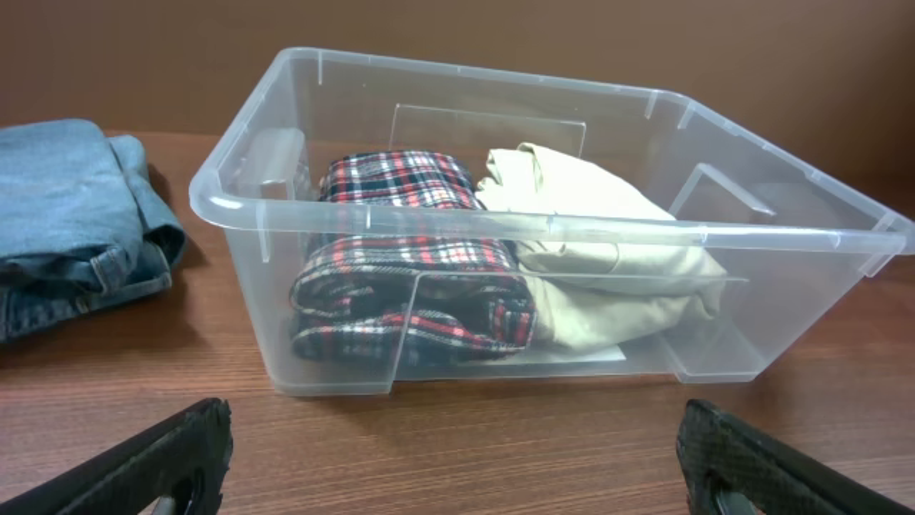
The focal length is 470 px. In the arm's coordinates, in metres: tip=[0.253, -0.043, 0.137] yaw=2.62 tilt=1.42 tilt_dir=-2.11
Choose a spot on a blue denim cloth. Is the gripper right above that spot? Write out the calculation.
Blue denim cloth: at (90, 228)
Going straight down, the gripper lands: below the picture
Gap right in the picture ~ -0.205 m
Gap up in the picture ~ 0.170 m
Picture right, in the arm's axes = (cos(yaw), sin(yaw)) = (cos(2.62), sin(2.62)) = (-0.867, 0.498)
Picture up, in the arm's axes = (-sin(yaw), cos(yaw)) = (-0.498, -0.867)
Move = gap right * picture right + gap up * picture up = -0.205 * (-0.867, 0.498) + 0.170 * (-0.498, -0.867) = (0.093, -0.249) m
New position = tip + move = (0.253, -0.043) + (0.093, -0.249) = (0.346, -0.292) m
Distance to move = sqrt(0.093**2 + (-0.249)**2) = 0.266 m
Lined up (within 0.02 m)? 0.266 >= 0.02, so no
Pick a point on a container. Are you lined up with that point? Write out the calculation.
Container: at (798, 236)
Going straight down, the gripper lands: below the picture
Gap right in the picture ~ 0.176 m
Gap up in the picture ~ 0.141 m
Picture right, in the arm's axes = (cos(yaw), sin(yaw)) = (cos(2.62), sin(2.62)) = (-0.867, 0.498)
Picture up, in the arm's axes = (-sin(yaw), cos(yaw)) = (-0.498, -0.867)
Move = gap right * picture right + gap up * picture up = 0.176 * (-0.867, 0.498) + 0.141 * (-0.498, -0.867) = (-0.223, -0.035) m
New position = tip + move = (0.253, -0.043) + (-0.223, -0.035) = (0.030, -0.078) m
Distance to move = sqrt((-0.223)**2 + (-0.035)**2) = 0.226 m
Lined up (within 0.02 m)? 0.226 >= 0.02, so no
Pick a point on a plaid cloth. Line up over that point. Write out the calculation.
Plaid cloth: at (363, 273)
Going straight down, the gripper lands: below the picture
Gap right in the picture ~ -0.037 m
Gap up in the picture ~ 0.114 m
Picture right, in the arm's axes = (cos(yaw), sin(yaw)) = (cos(2.62), sin(2.62)) = (-0.867, 0.498)
Picture up, in the arm's axes = (-sin(yaw), cos(yaw)) = (-0.498, -0.867)
Move = gap right * picture right + gap up * picture up = -0.037 * (-0.867, 0.498) + 0.114 * (-0.498, -0.867) = (-0.025, -0.117) m
New position = tip + move = (0.253, -0.043) + (-0.025, -0.117) = (0.228, -0.160) m
Distance to move = sqrt((-0.025)**2 + (-0.117)**2) = 0.120 m
Already lined up (within 0.02 m)? 0.120 >= 0.02, so no
